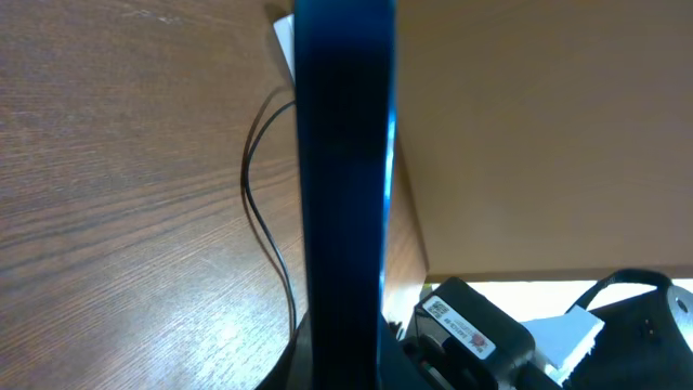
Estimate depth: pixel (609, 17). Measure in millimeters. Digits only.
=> 619
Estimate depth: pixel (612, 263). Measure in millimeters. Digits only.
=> 744
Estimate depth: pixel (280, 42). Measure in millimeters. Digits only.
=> 454
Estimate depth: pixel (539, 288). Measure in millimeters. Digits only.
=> 816
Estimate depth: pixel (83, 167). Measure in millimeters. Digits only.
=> 222
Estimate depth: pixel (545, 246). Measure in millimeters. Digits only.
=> 781
